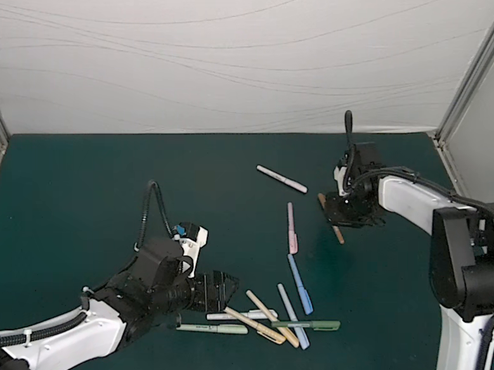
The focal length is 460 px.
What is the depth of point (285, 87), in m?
1.166
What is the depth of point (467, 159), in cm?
120.8
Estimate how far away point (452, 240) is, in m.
0.576
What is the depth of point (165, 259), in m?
0.671
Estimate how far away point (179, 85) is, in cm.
113.7
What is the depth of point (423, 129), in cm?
128.4
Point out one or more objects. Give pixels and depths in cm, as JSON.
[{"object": "pale pink white pen", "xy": [280, 178], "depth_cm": 115.3}]
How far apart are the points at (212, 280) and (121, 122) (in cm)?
61.2
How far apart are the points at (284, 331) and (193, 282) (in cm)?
24.5
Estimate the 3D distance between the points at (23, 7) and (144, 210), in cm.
58.8
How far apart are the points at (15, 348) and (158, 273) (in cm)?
23.5
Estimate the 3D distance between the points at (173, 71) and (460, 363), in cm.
82.3
